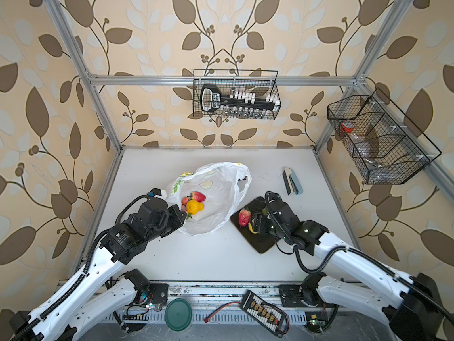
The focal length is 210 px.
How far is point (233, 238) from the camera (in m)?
0.887
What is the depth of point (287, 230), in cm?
60.2
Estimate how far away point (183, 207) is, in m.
0.962
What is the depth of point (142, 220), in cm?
51.7
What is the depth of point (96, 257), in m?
0.463
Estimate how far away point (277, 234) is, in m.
0.657
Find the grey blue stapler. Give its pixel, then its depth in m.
(290, 180), 1.044 m
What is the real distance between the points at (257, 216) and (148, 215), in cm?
40.0
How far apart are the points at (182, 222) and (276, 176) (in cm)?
66.0
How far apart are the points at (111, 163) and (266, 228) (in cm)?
94.7
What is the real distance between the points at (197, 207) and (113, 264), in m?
0.512
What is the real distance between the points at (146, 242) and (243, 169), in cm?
42.8
